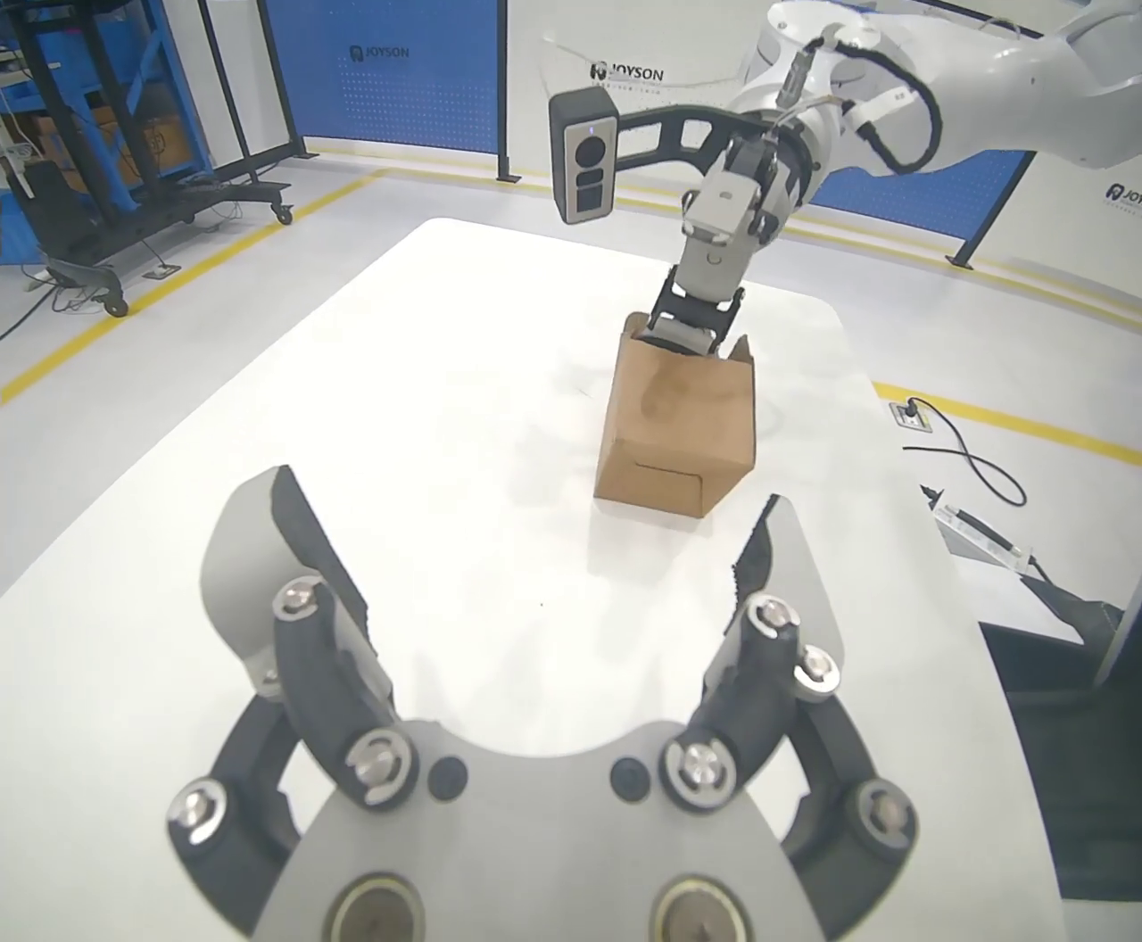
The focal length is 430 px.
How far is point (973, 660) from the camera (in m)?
0.252
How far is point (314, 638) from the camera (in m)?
0.067
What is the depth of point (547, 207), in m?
2.519
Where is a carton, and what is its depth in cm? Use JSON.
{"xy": [679, 427], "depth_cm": 25.2}
